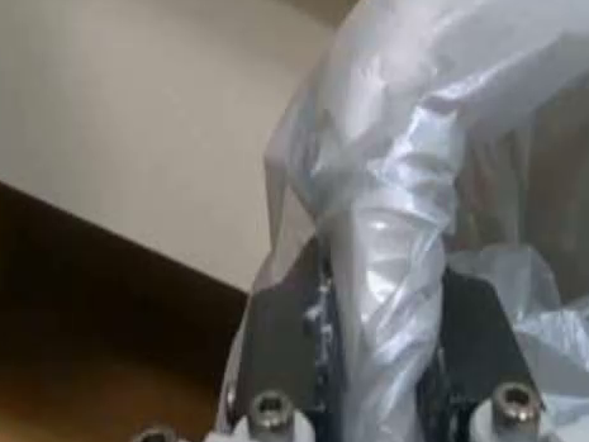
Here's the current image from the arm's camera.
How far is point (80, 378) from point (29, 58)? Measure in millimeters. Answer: about 303 millimeters
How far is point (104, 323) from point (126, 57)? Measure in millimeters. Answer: about 351 millimeters
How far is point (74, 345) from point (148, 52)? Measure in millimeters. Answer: about 336 millimeters
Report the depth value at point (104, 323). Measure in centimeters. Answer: about 63.9 centimeters
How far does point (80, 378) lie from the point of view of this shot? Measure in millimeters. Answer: about 577 millimeters
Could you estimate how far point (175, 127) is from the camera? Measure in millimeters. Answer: about 349 millimeters
